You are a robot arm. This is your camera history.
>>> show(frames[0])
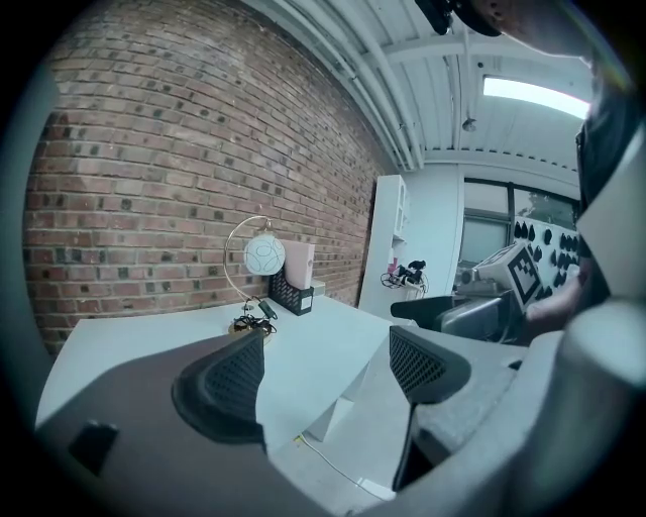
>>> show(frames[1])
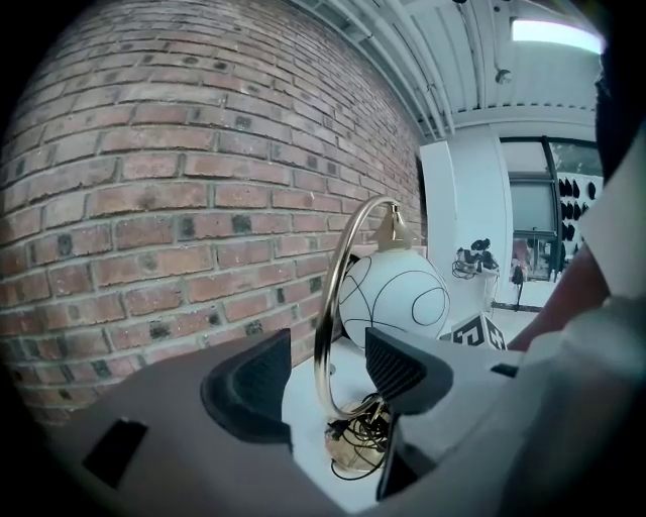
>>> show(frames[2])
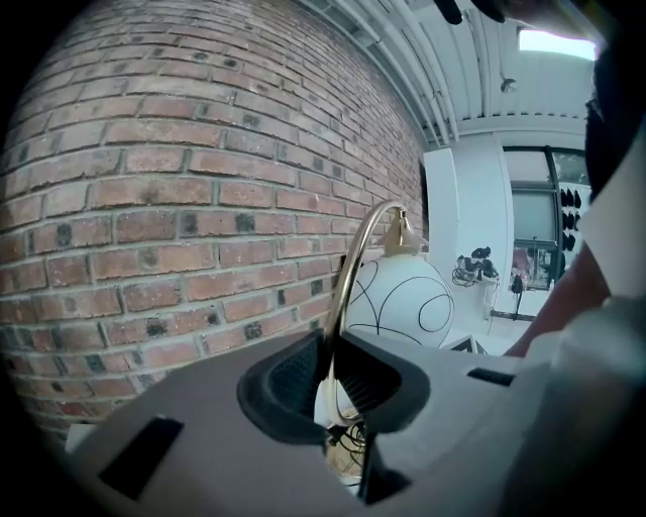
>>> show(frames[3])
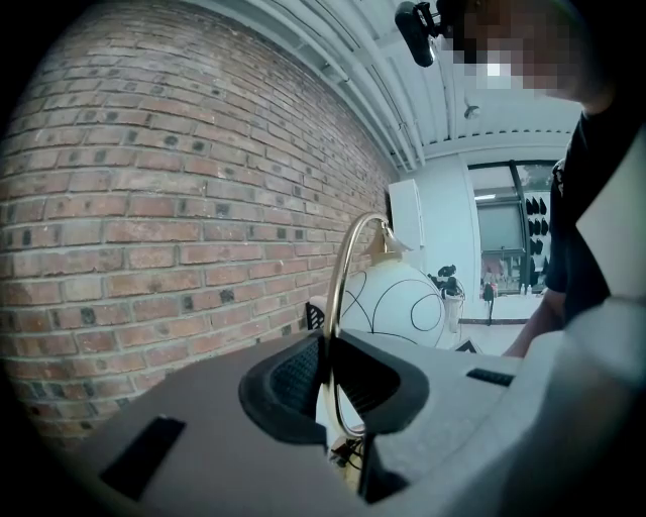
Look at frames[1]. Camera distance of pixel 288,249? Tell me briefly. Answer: By my estimate, pixel 288,249 is 14.2in from the camera.
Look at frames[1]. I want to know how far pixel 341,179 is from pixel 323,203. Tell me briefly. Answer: The distance separating pixel 341,179 and pixel 323,203 is roughly 5.1in.
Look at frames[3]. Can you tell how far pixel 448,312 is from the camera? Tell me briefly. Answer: The z-distance from the camera to pixel 448,312 is 41.6in.
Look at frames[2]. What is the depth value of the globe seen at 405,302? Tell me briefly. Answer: The scene depth at the globe seen at 405,302 is 5.0in.
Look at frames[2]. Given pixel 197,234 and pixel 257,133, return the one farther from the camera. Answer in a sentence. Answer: Between pixel 197,234 and pixel 257,133, the one lying at greater depth is pixel 257,133.
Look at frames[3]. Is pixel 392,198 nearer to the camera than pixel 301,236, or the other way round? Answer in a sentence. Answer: Measured from the camera, the closer of pixel 301,236 and pixel 392,198 is pixel 301,236.
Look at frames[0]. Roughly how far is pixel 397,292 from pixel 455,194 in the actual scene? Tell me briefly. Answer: The distance separating pixel 397,292 and pixel 455,194 is roughly 77.8in.
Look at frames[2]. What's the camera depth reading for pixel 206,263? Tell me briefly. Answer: Pixel 206,263 appears at a camera distance of 9.2in.
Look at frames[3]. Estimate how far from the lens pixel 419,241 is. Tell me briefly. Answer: The range from the camera to pixel 419,241 is 49.7in.
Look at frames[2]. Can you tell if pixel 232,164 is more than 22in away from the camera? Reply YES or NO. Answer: NO
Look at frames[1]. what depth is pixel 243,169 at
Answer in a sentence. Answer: The distance from the camera to pixel 243,169 comes out to 10.6in.
